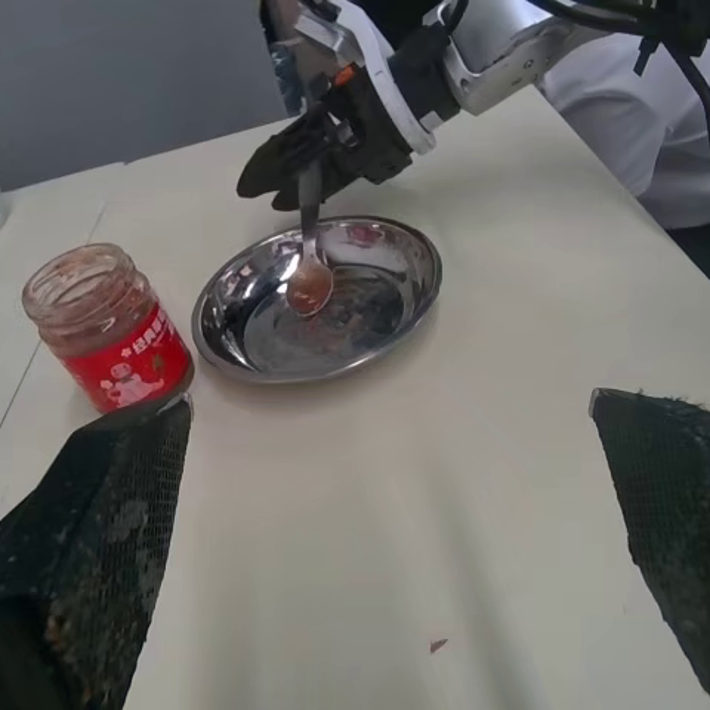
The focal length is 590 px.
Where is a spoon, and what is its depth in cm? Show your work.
Location: (309, 287)
Edge pixels: (309, 166), (309, 315)
Size in the image = 315 - 166 = 149 px
Real size: about 9.0 cm
Distance from the camera = focal length * real size / size in the image = 590 * 9.0 / 149 = 35.6 cm
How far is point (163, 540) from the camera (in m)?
0.085
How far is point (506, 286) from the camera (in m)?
0.318
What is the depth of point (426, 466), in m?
0.246
